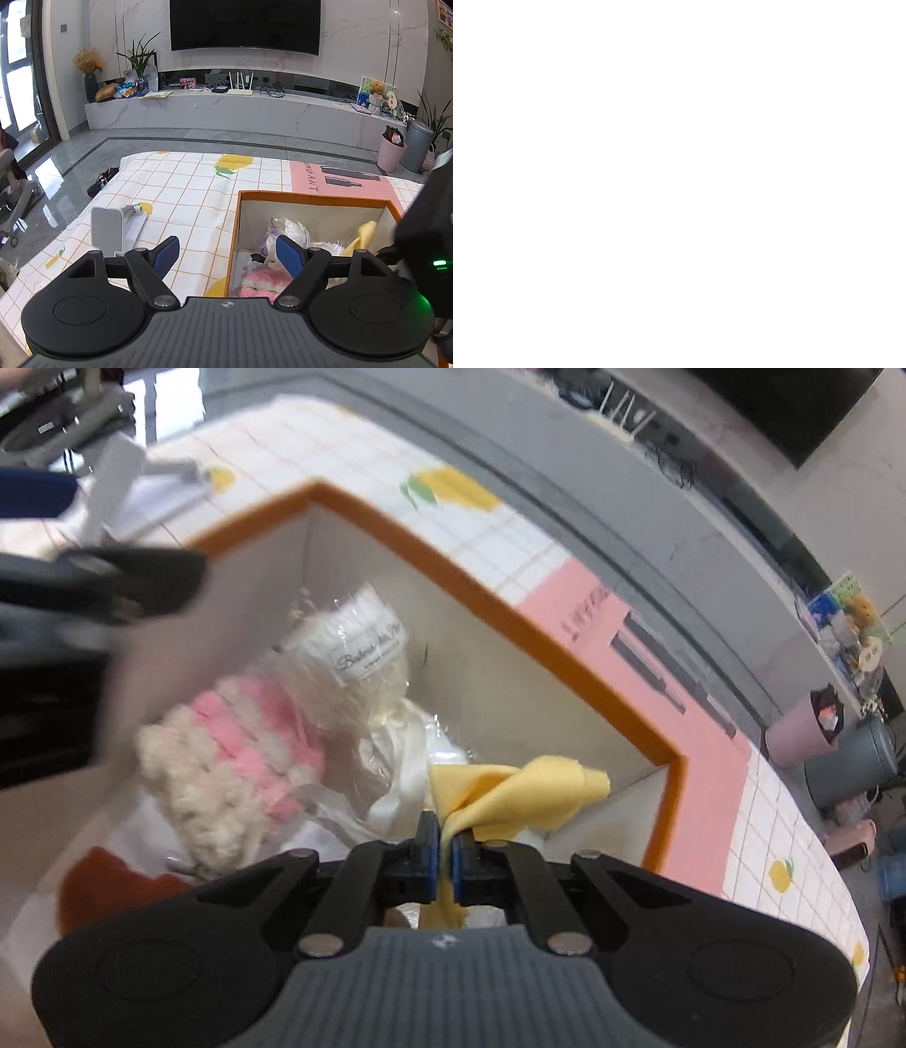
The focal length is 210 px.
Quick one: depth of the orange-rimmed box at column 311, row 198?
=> 23.6 cm
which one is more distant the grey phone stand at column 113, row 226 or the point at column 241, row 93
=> the point at column 241, row 93
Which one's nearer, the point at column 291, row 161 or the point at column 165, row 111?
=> the point at column 291, row 161
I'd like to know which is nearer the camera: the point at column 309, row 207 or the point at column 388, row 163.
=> the point at column 309, row 207
